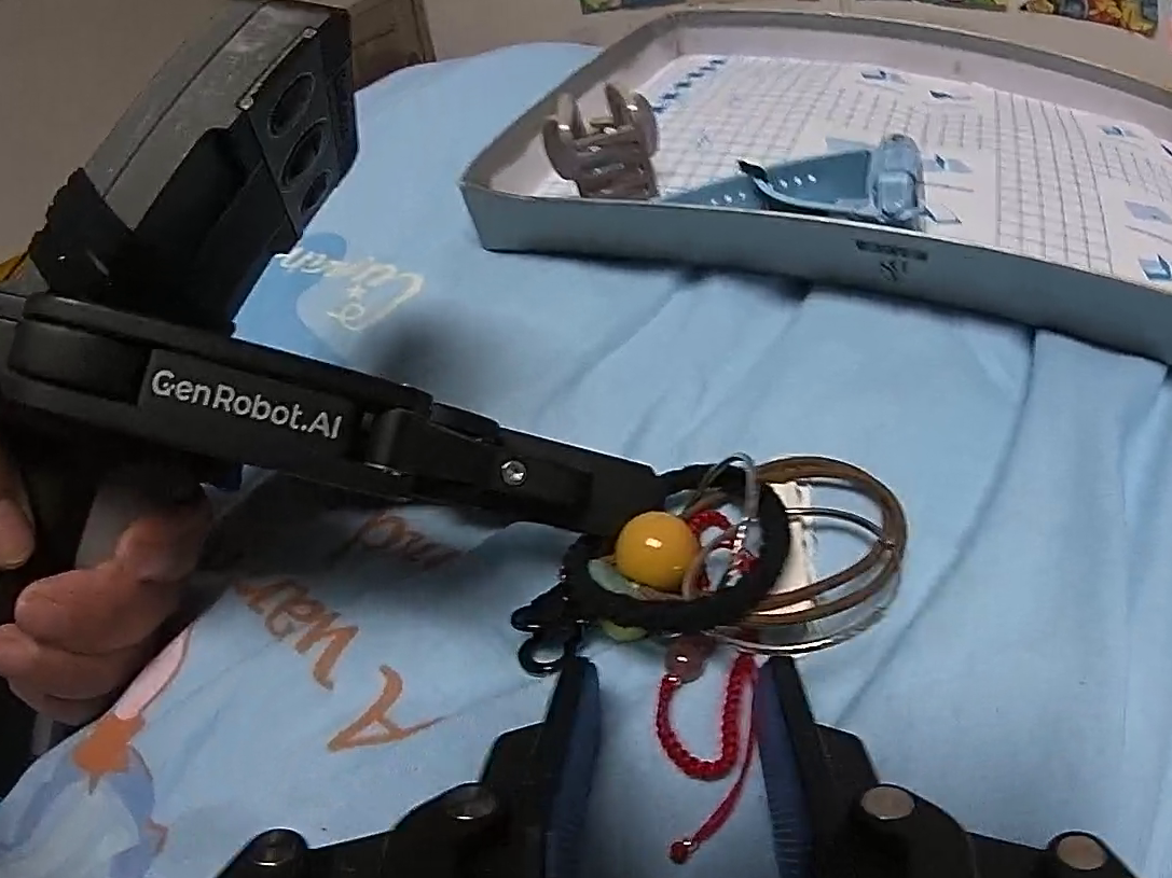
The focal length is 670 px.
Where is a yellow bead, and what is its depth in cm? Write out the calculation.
Location: (656, 546)
Edge pixels: (620, 533), (695, 567)
Size in pixels = sqrt((695 - 620)^2 + (567 - 533)^2) = 82 px
Actual size: about 1.7 cm
Depth = focal length * actual size / size in pixels = 670 * 1.7 / 82 = 13.9 cm
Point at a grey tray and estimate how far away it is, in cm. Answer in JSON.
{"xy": [882, 277], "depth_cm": 20.6}
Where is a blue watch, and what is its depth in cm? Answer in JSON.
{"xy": [839, 185], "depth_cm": 22.7}
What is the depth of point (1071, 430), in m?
0.149
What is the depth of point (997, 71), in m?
0.306
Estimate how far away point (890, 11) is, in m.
0.822
